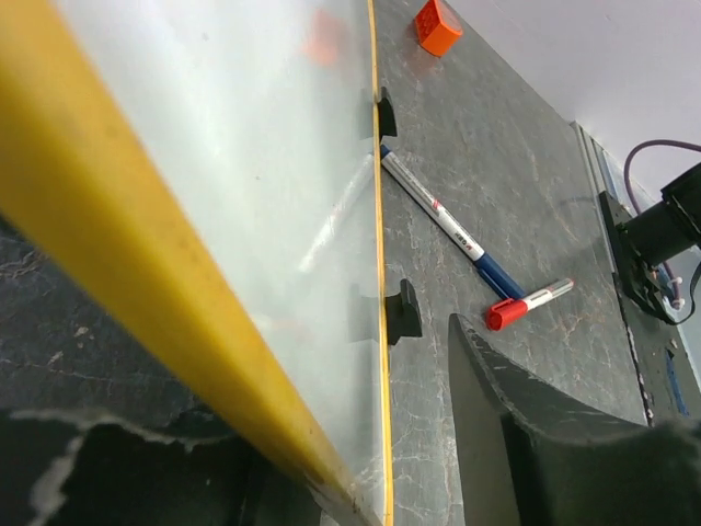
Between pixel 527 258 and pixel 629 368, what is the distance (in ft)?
0.435

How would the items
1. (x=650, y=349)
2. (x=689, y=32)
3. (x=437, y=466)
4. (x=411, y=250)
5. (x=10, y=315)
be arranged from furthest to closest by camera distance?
(x=689, y=32) → (x=650, y=349) → (x=411, y=250) → (x=437, y=466) → (x=10, y=315)

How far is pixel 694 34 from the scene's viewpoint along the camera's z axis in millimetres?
633

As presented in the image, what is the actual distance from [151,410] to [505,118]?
0.499m

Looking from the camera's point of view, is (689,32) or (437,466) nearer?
(437,466)

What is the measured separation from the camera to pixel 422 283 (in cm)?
27.5

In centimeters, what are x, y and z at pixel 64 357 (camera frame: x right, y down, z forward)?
(-8.6, 2.9, 15.1)

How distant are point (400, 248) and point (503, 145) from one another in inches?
10.40

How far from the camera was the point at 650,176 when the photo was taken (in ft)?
2.595

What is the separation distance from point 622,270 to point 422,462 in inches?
15.64

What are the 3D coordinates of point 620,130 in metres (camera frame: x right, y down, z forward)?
(0.456, -0.224, 0.757)

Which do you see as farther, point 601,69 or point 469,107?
point 601,69

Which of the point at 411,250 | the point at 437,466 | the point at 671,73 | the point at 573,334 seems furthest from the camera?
the point at 671,73

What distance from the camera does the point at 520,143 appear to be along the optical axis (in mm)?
525

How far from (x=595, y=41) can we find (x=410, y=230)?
23.02 inches

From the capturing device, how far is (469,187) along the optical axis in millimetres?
379

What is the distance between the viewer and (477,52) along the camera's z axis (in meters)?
0.609

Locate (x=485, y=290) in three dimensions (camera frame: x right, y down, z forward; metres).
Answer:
(0.091, 0.019, 0.310)

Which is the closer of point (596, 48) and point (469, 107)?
point (469, 107)

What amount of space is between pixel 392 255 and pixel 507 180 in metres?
0.223

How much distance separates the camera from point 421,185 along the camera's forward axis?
12.48 inches

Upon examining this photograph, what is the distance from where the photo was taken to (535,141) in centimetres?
55.7

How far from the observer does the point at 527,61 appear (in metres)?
0.707
